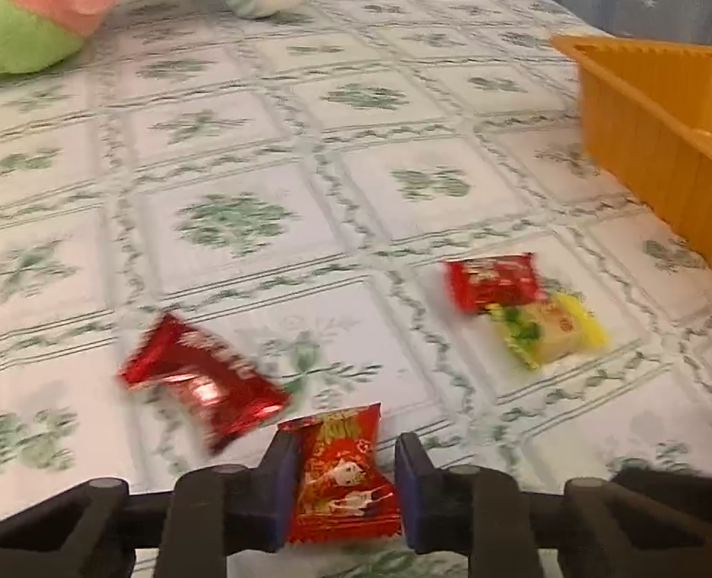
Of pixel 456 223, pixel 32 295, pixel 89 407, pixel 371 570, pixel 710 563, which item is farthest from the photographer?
pixel 456 223

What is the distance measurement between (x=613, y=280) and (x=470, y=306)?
0.08m

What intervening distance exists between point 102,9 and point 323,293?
0.25 m

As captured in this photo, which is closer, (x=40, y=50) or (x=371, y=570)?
(x=371, y=570)

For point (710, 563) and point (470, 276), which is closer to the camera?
point (710, 563)

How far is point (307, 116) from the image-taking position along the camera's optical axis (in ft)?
1.03

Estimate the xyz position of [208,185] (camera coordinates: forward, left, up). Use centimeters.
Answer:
(26.5, 7.1, 5.1)

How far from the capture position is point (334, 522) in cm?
13.8

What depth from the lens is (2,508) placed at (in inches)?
5.71

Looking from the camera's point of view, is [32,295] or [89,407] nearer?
[89,407]

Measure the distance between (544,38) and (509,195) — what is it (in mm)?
281

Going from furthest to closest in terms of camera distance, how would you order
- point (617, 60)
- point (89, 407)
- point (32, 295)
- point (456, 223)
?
point (617, 60), point (456, 223), point (32, 295), point (89, 407)

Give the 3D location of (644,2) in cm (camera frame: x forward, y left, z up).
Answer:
(75.2, -47.1, 47.1)

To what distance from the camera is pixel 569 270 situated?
24.5 cm

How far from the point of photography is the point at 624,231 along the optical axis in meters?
0.27

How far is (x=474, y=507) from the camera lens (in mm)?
85

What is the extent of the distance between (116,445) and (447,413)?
0.11m

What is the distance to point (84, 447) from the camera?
16.5cm

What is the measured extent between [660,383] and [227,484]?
0.18 metres

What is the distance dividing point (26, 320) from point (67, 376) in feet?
0.12

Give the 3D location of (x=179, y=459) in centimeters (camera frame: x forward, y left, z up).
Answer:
(16.7, 5.6, -5.4)

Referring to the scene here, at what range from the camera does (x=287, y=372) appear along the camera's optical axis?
0.644 ft

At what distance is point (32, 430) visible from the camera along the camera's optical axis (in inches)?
6.56
